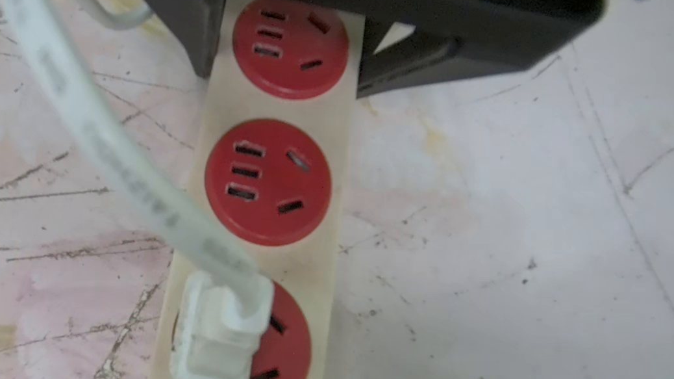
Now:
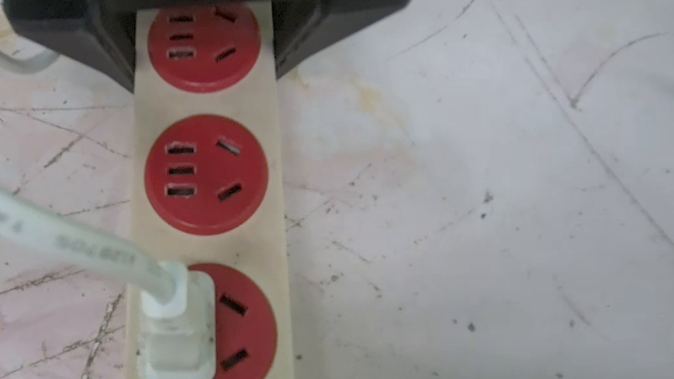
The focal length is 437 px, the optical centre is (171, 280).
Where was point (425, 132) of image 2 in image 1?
[483, 187]
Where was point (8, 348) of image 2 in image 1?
[33, 316]
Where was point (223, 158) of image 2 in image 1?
[289, 170]
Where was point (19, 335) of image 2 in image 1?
[46, 305]
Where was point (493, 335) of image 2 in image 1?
out of view
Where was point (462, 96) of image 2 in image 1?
[524, 159]
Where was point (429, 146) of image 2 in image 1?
[484, 201]
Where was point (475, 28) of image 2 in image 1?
[547, 94]
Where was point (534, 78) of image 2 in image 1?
[593, 157]
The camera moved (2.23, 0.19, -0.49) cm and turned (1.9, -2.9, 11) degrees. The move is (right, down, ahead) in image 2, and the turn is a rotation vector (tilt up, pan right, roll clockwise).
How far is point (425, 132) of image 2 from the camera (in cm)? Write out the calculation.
Same point in image 1: (483, 187)
Lens distortion: small, but non-square pixels can throw off triangulation
Estimated depth ≈ 16.8 cm
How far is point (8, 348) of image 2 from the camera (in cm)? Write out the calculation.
Same point in image 1: (33, 316)
Lens distortion: small
Without the rotation = (33, 316) rotated by (-1.9, 2.9, -11) degrees = (67, 353)
Disparity in x = 67 − 8 = 59 px
Pixels from centre = 67 − 171 = -104 px
Depth = (focal length × move right − pixels from centre × move ahead) / disparity = (437 × 2.23 − (-104) × (-0.49)) / 59 = (974.51 − 50.96) / 59 = 923.55 / 59 = 15.7 cm
